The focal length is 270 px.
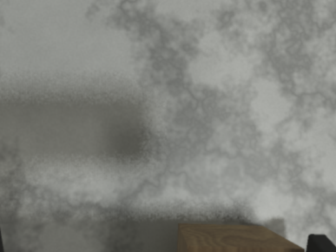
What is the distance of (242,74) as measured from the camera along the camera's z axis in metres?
0.12

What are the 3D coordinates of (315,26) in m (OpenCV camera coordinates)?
(0.064, -0.042, 0.121)

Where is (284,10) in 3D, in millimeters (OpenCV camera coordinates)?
(50, -49, 121)

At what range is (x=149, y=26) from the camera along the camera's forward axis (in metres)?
0.12

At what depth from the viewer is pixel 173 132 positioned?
0.11 meters

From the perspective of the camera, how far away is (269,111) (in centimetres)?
11.4

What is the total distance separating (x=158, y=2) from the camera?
119 millimetres

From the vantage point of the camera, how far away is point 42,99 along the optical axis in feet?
0.36

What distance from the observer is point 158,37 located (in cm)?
11.7

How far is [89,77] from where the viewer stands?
0.11 m

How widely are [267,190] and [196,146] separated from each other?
3.4 cm

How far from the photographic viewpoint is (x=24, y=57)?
11.3cm

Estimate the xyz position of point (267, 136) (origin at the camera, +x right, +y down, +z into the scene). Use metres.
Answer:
(0.042, 0.005, 0.113)
